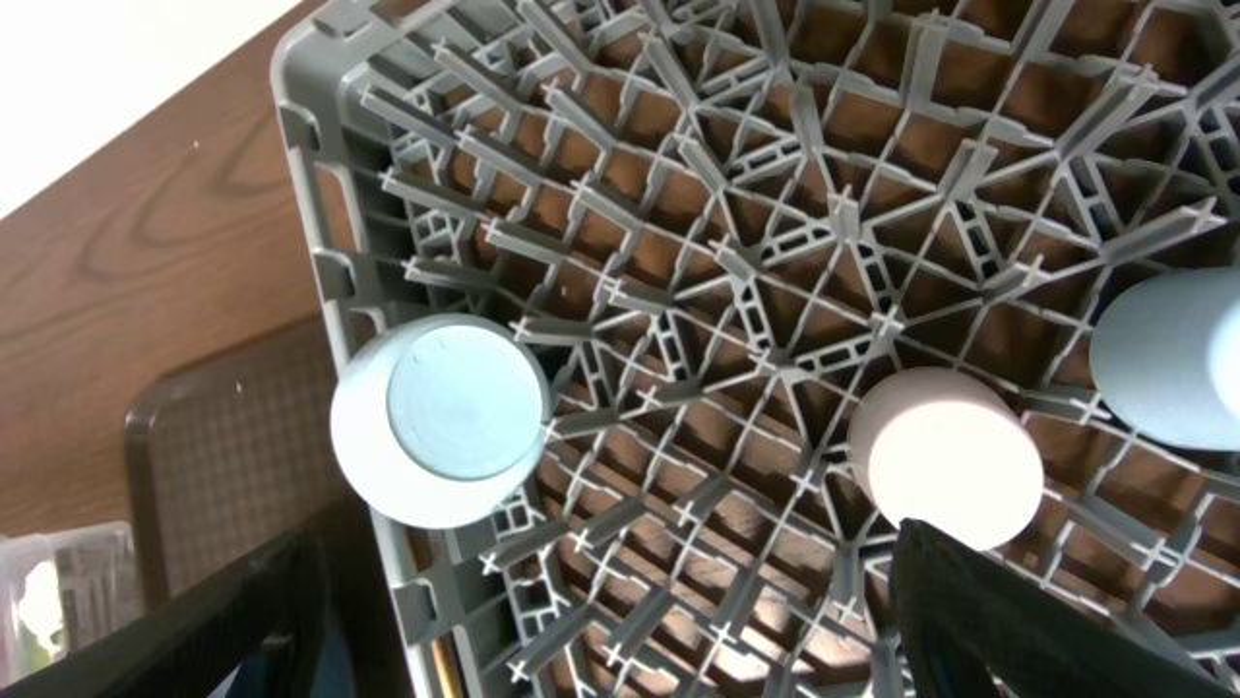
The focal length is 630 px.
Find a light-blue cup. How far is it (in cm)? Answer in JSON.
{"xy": [1165, 349], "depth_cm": 22.5}
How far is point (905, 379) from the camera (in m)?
0.292
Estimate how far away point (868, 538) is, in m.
0.325
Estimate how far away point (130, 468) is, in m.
0.544
